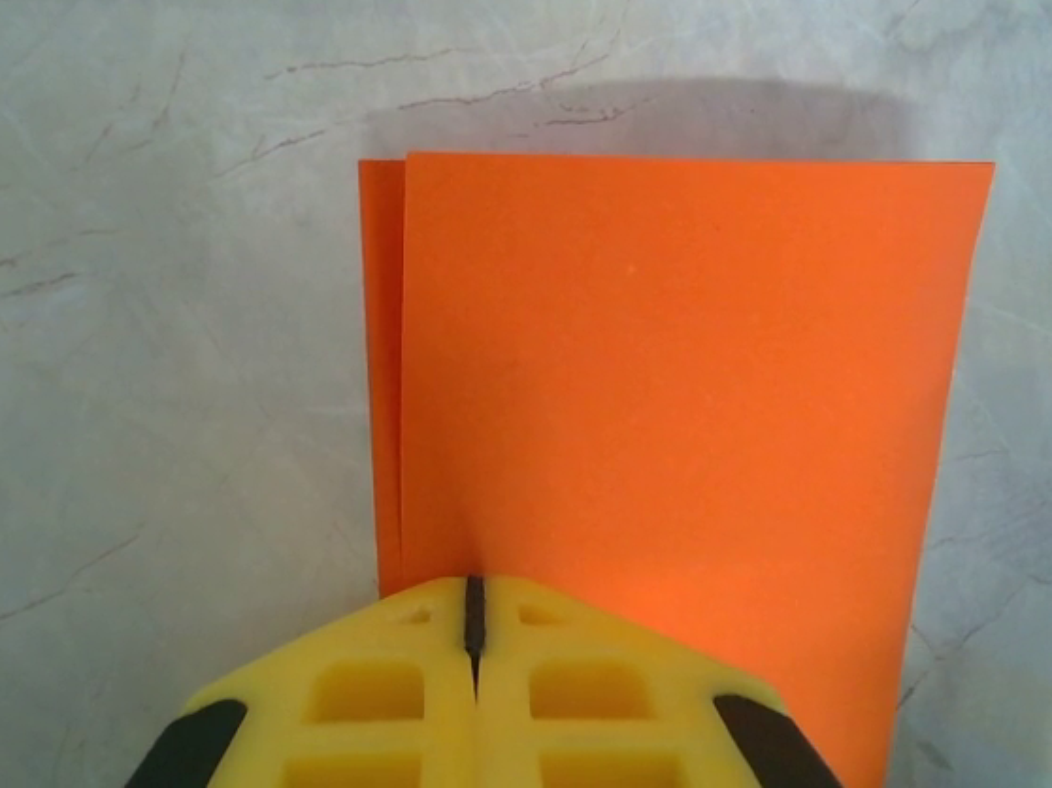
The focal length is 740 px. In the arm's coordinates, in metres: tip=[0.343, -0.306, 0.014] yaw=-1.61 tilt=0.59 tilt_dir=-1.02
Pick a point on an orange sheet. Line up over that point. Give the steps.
Orange sheet: at (660, 374)
Spot straight below the gripper: (470, 614)
Offset right in the picture ≈ 0.025 m
Offset up in the picture ≈ 0.030 m
Picture right, in the arm's axes = (cos(yaw), sin(yaw)) = (cos(-1.61), sin(-1.61)) = (-0.039, -0.999)
Picture up, in the arm's axes = (-sin(yaw), cos(yaw)) = (0.999, -0.039)
Move = offset right × picture right + offset up × picture up = 0.025 × (-0.039, -0.999) + 0.030 × (0.999, -0.039) = (0.029, -0.026) m
Target = tip + move = (0.343, -0.306) + (0.029, -0.026) = (0.372, -0.332) m
Distance to move = √(0.029² + (-0.026)²) = 0.039 m
Lined up before the move (within 0.02 m)? 0.039 ≥ 0.02, so no
